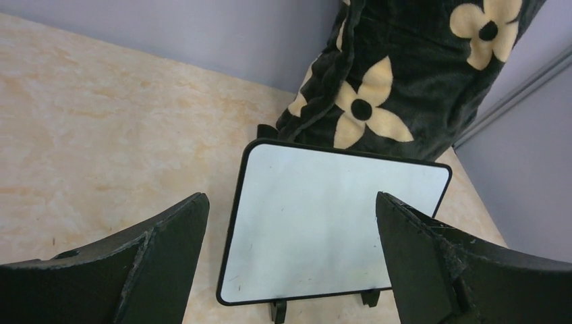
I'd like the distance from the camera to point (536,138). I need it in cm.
74.3
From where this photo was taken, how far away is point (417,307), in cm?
9.8
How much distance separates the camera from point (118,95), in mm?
481
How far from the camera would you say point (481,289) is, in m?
0.065
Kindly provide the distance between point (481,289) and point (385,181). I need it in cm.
30.7
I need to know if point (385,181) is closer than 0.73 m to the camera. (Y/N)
Y
